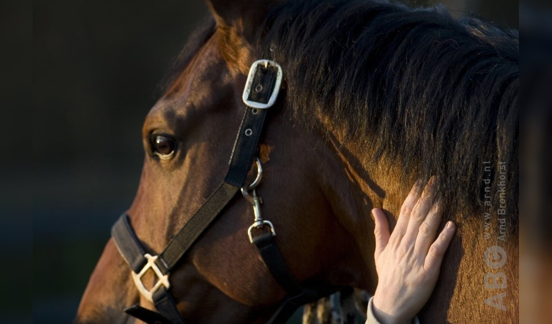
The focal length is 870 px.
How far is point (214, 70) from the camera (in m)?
1.00
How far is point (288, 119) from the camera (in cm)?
96.0
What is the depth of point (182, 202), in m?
1.01
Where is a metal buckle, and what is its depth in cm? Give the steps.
Position in the image: (157, 273)
Opposite edges: (149, 301), (151, 255)
Apparent size = √((151 - 149)² + (301 - 255)²) = 46 px
Real size ≈ 5.5 cm
Depth = focal length · real size / apparent size = 870 · 5.5 / 46 = 104.0 cm
